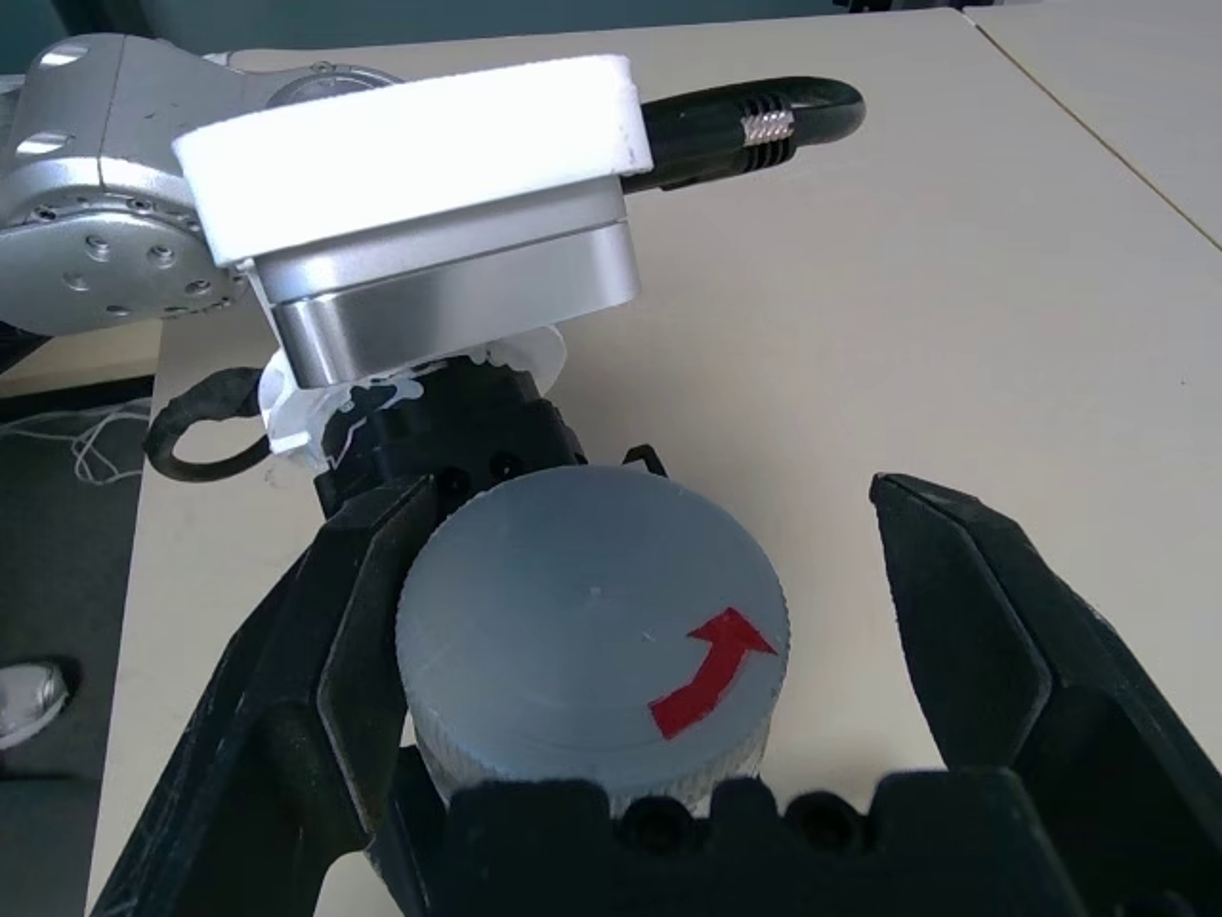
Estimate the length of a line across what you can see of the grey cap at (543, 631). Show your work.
Physical size: about 4.7 cm
Endpoints: (397, 619), (787, 653)
Apparent size = sqrt((787 - 397)^2 + (653 - 619)^2) = 391 px
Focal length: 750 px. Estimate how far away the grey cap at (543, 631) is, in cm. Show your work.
Distance from the camera = focal length * physical size / apparent size = 750 * 4.7 / 391 = 9.0 cm
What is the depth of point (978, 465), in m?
0.349
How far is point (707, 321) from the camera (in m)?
0.404
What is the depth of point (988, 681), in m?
0.087
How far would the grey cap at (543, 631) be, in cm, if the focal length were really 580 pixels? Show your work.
Distance from the camera = focal length * physical size / apparent size = 580 * 4.7 / 391 = 7.0 cm
